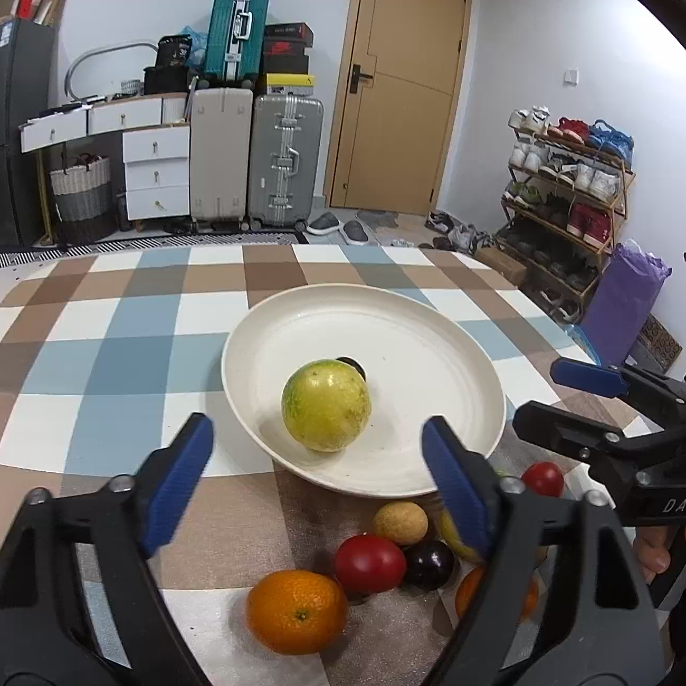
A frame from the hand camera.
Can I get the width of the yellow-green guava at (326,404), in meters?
0.046 m
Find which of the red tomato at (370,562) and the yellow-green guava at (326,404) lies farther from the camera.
the yellow-green guava
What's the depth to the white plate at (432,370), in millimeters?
248 mm
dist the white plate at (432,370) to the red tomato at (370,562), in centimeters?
16.8 cm
